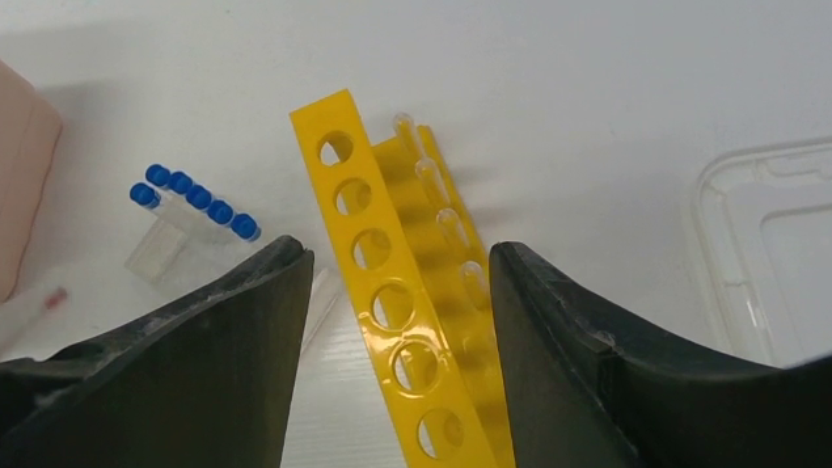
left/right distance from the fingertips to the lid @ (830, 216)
Right: 25.7 centimeters
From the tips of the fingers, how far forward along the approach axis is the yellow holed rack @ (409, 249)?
Approx. 7.8 centimeters
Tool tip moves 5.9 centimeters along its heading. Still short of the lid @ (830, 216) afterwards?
Yes
